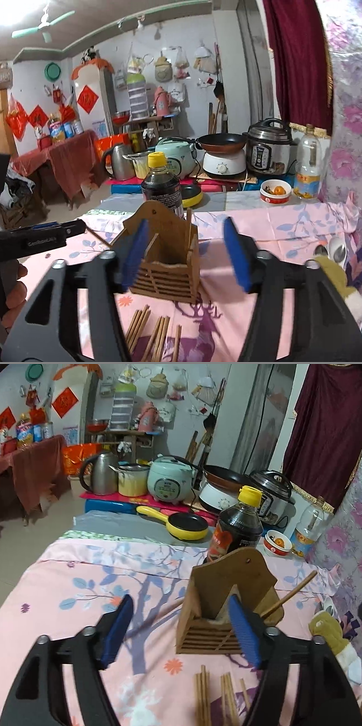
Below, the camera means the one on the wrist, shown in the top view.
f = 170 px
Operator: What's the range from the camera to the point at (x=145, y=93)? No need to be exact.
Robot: 192 cm or so.
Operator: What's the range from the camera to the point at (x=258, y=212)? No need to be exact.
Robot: 50 cm or so.
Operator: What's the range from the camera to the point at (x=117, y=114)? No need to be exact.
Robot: 190 cm or so.
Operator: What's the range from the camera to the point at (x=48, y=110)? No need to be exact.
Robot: 196 cm or so.
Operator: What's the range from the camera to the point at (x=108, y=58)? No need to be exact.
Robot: 198 cm or so.
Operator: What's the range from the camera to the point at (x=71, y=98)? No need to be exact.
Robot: 225 cm or so.
